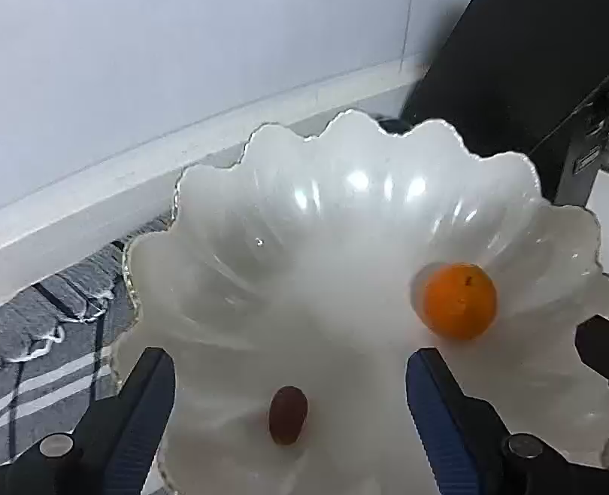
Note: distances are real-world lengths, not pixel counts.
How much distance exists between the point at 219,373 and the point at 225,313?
0.04 meters

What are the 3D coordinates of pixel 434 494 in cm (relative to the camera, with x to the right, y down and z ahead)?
(6.8, 12.7, 20.7)

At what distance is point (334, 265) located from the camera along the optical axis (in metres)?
0.30

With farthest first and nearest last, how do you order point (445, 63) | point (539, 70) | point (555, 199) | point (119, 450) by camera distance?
point (445, 63), point (555, 199), point (539, 70), point (119, 450)

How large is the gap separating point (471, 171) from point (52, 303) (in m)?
0.30

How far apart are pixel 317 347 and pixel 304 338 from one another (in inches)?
0.41

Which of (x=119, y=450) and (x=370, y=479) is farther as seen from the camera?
(x=370, y=479)

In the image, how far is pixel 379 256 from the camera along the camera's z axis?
31.1 cm

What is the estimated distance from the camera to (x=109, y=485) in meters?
0.07

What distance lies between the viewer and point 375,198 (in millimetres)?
321

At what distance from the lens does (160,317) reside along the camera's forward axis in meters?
0.23

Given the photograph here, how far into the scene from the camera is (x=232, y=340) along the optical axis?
262mm

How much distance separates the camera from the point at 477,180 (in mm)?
304

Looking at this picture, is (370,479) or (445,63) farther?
(445,63)

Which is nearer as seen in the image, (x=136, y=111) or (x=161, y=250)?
(x=161, y=250)

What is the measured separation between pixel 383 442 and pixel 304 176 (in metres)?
0.18

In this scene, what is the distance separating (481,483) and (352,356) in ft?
0.65

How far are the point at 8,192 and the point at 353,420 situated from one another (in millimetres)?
260

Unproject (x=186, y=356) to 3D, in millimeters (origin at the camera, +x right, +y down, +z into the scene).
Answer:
(-63, 59, 237)

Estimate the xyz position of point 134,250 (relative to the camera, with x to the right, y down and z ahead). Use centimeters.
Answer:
(-8.8, 0.2, 23.0)

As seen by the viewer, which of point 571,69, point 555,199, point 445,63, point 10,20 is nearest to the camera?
point 10,20

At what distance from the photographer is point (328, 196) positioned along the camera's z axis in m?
0.32

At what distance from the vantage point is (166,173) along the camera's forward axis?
31.2 cm
